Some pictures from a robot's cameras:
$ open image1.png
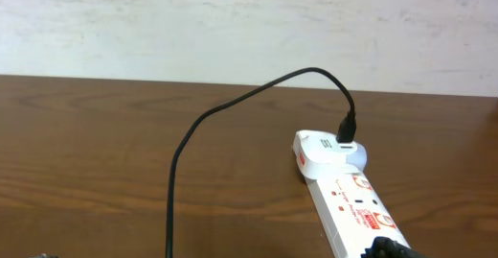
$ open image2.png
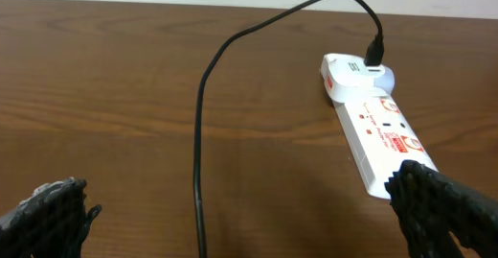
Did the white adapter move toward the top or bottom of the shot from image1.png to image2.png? Top.
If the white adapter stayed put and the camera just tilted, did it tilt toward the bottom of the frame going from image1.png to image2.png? Yes.
